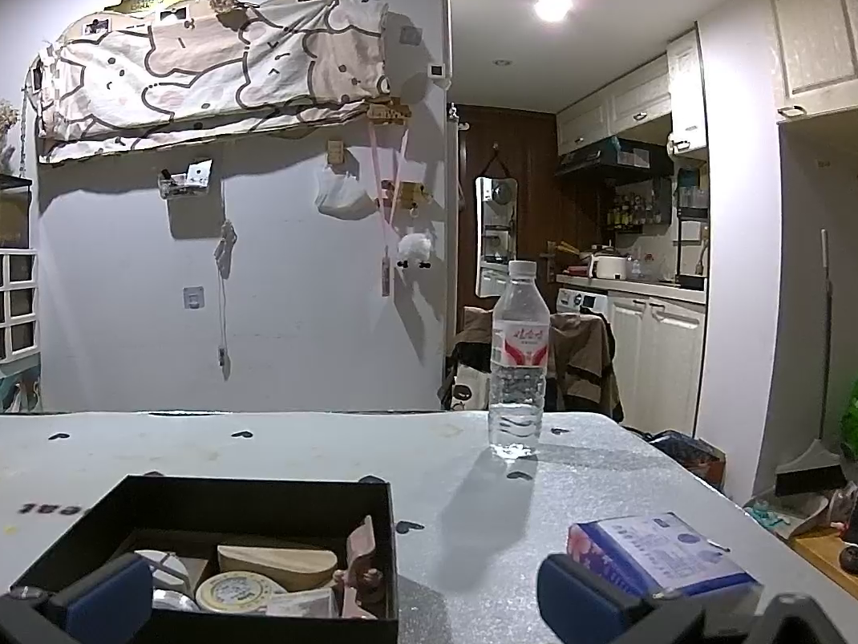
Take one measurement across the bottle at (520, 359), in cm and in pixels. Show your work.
Real size ≈ 6.5 cm
Opposite edges: (491, 358), (547, 361)
Size in the image = √((547 - 491)² + (361 - 358)²) = 56 px
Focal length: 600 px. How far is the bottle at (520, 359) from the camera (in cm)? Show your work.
Distance from the camera = focal length · real size / size in the image = 600 · 6.5 / 56 = 69.6 cm
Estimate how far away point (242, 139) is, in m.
1.413
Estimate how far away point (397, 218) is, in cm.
146.8
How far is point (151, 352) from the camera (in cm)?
154.9
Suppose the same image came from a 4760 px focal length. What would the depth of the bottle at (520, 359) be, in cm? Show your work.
Distance from the camera = focal length · real size / size in the image = 4760 · 6.5 / 56 = 552.5 cm
